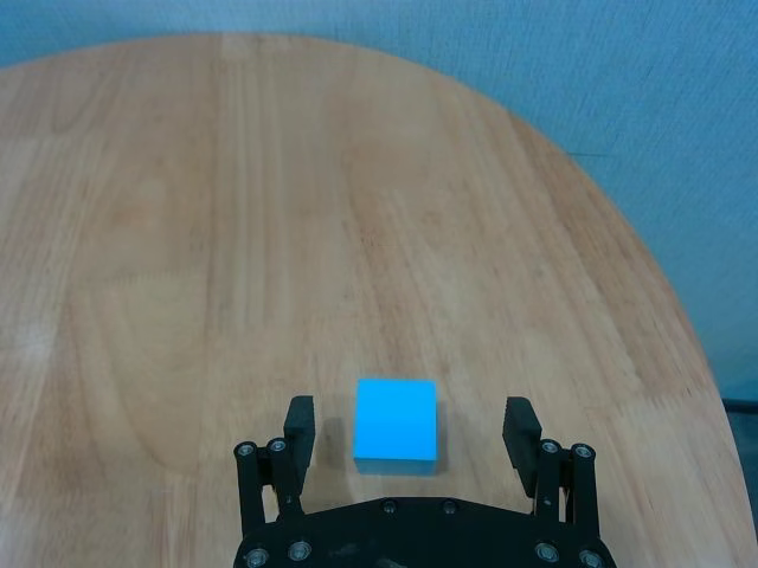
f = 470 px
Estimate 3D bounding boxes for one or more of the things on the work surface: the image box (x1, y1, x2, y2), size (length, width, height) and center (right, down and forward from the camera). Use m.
blue cube: [353, 379, 437, 475], [0.031, 0.030, 0.031], [0.007, 0.059, 0.185] m

